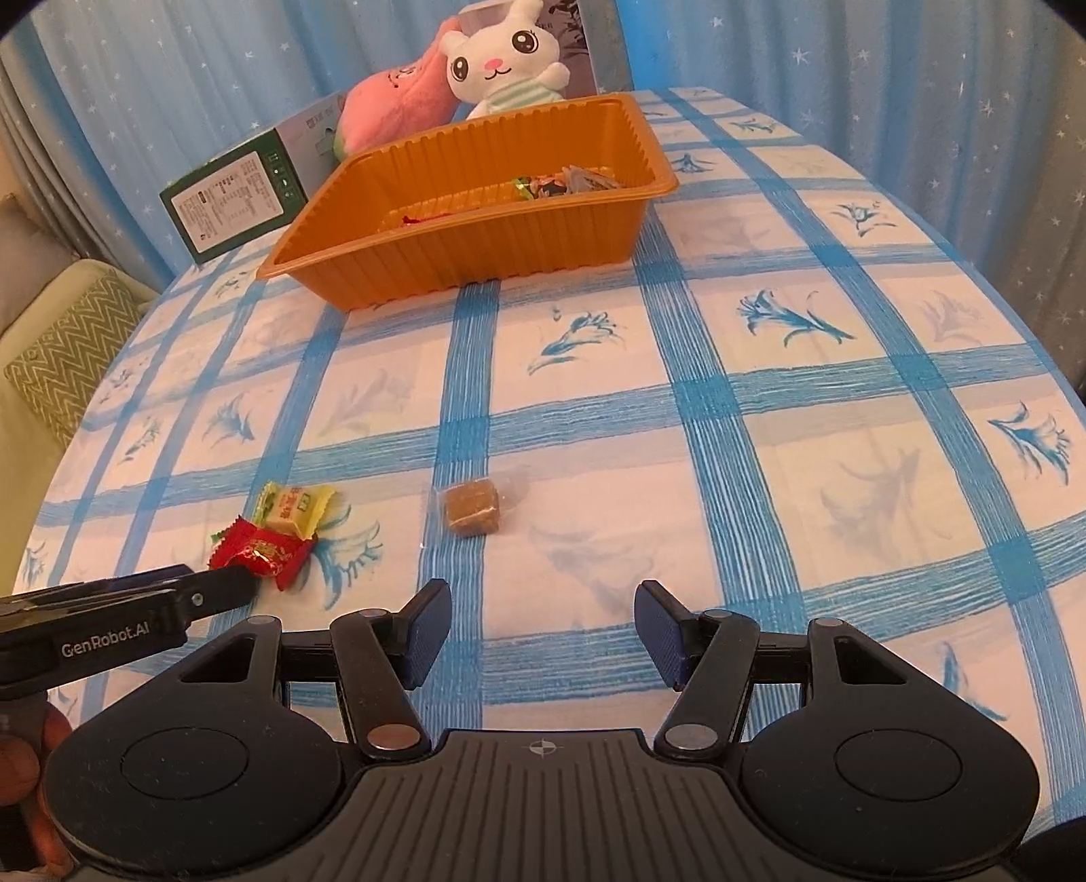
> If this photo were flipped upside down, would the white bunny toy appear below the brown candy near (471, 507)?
Yes
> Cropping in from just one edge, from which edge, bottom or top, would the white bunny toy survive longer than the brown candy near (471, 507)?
Bottom
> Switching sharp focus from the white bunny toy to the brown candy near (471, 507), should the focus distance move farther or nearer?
Nearer
